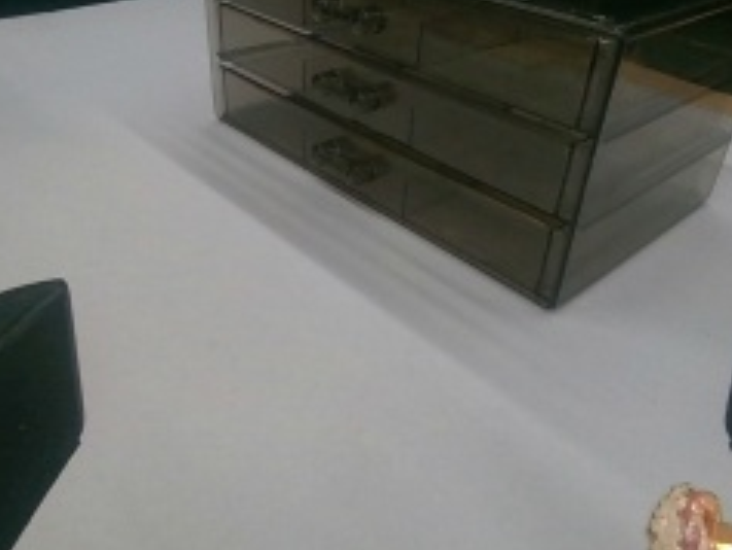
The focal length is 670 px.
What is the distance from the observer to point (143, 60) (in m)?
0.477

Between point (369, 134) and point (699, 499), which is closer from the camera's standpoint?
point (699, 499)

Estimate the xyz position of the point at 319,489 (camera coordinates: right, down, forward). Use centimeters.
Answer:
(-1.3, 6.0, 18.7)

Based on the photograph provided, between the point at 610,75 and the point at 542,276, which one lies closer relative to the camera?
the point at 610,75

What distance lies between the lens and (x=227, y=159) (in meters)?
0.351

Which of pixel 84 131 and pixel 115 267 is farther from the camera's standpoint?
pixel 84 131

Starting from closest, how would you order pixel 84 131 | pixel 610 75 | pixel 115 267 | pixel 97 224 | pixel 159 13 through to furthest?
pixel 610 75, pixel 115 267, pixel 97 224, pixel 84 131, pixel 159 13

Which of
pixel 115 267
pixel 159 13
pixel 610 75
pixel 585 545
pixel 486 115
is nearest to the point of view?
pixel 585 545

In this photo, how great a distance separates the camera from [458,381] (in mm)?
225

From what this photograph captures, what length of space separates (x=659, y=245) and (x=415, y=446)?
16.2 cm

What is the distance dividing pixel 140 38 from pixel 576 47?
1.358ft

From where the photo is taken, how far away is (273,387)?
0.218 meters

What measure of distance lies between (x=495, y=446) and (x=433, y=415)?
21 mm

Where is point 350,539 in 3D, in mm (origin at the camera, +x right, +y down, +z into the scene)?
(-4, 69, 176)

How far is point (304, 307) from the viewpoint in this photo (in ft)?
0.830

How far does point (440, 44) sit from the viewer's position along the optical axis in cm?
24.9

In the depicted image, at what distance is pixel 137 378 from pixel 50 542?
0.061 metres

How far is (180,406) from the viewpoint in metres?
0.210

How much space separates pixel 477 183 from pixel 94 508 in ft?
0.569

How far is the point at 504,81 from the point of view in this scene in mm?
235

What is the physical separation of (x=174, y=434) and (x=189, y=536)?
36 mm

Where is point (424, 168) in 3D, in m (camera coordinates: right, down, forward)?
(0.024, -0.044, 0.279)

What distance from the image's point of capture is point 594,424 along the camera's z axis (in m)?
0.213
